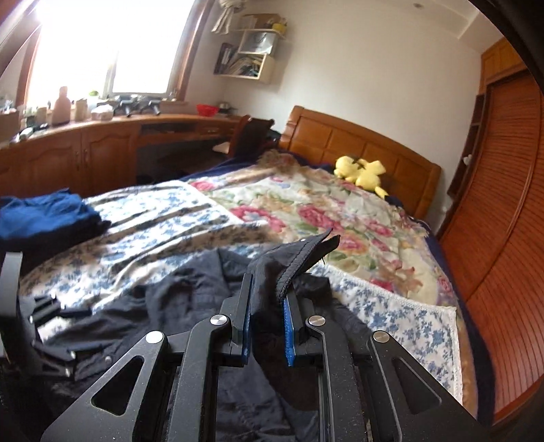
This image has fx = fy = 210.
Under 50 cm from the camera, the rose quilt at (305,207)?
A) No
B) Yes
A
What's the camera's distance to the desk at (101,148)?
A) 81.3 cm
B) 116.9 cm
A
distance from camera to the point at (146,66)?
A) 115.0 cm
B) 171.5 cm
A
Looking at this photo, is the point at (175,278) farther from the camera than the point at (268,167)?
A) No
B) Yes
A
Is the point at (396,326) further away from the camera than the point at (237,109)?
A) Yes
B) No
B
